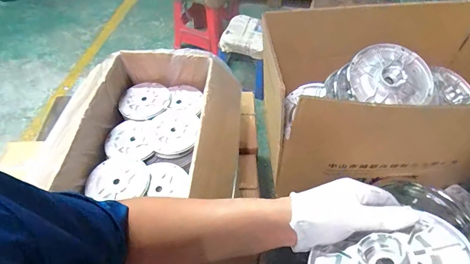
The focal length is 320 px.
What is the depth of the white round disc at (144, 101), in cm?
87.8
